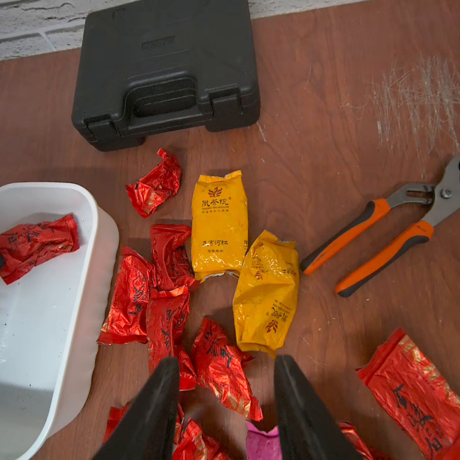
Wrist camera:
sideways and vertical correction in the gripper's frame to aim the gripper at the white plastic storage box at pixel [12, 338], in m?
Left: 0.259 metres, down: 0.159 metres.

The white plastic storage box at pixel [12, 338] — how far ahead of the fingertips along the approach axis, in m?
About 0.154 metres.

